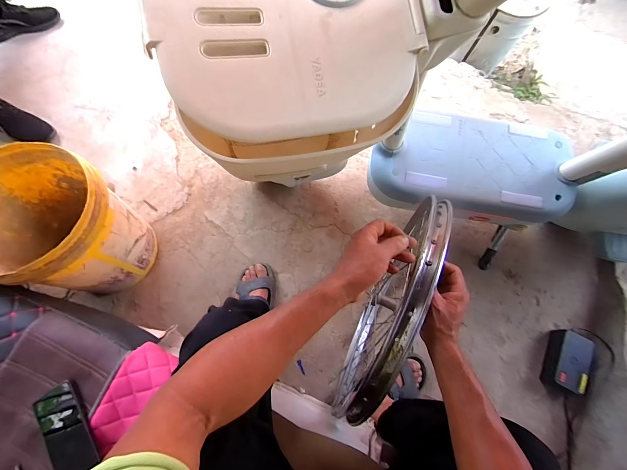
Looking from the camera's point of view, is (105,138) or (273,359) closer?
(273,359)

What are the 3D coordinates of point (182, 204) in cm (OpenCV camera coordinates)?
(-44.7, -10.5, 100.6)

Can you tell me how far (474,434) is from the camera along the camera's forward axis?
39.1 centimetres

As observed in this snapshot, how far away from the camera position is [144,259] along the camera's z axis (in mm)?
875

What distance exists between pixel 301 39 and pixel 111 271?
744mm

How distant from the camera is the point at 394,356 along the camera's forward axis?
43.6 centimetres

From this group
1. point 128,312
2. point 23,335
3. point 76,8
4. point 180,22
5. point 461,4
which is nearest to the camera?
point 180,22

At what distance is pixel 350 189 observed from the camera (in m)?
1.047

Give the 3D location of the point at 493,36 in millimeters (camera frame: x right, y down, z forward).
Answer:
(721, -798, 1182)

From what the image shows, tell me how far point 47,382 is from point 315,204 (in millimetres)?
782

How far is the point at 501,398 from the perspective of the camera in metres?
0.879

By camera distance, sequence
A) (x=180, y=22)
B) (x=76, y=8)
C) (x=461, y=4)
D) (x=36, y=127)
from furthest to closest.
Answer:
(x=76, y=8) > (x=36, y=127) > (x=461, y=4) > (x=180, y=22)

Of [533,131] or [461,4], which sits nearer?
[461,4]

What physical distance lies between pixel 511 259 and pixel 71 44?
1.884m

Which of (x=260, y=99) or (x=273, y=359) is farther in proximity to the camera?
(x=273, y=359)

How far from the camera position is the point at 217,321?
1.422 ft

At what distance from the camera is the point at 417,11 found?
36.2 cm

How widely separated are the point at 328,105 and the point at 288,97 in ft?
0.156

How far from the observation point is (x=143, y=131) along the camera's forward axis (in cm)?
108.2

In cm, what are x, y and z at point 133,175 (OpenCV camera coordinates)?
(-62.6, -20.9, 102.9)

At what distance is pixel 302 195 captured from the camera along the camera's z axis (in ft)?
3.350

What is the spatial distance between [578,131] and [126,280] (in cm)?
172.3

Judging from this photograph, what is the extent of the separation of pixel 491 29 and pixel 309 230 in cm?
108.6
